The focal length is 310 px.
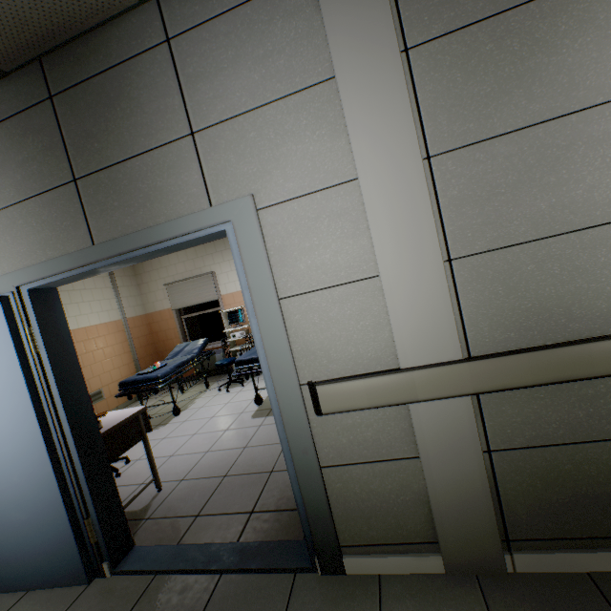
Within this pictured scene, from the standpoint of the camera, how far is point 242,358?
14.5ft

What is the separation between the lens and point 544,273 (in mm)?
1383

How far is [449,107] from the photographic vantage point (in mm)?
1382

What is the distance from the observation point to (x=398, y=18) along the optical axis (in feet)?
4.53

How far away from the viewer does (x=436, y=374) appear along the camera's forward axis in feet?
4.87

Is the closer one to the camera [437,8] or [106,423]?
[437,8]

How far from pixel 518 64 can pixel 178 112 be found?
1.64 meters

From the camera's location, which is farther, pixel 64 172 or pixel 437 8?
pixel 64 172

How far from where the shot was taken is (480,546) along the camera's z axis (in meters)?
1.56

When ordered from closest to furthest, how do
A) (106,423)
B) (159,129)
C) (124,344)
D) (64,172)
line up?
(159,129) < (64,172) < (106,423) < (124,344)

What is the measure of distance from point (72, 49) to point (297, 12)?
1.31 metres

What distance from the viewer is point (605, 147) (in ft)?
4.20

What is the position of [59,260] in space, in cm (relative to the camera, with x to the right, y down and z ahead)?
(-153, -28, 190)

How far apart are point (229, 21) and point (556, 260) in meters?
1.95

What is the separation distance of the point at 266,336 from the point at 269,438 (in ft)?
7.81

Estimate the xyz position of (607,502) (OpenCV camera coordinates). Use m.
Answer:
(1.43, 0.93, 1.44)

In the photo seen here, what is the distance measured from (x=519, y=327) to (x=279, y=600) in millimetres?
1936

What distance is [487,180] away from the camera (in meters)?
1.39

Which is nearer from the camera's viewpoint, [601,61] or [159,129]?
[601,61]

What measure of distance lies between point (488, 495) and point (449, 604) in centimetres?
55

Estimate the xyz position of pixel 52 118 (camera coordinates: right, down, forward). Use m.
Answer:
(-1.51, -1.11, 1.82)

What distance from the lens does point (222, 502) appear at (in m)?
2.64

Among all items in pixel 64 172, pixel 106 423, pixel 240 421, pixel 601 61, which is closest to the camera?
pixel 601 61
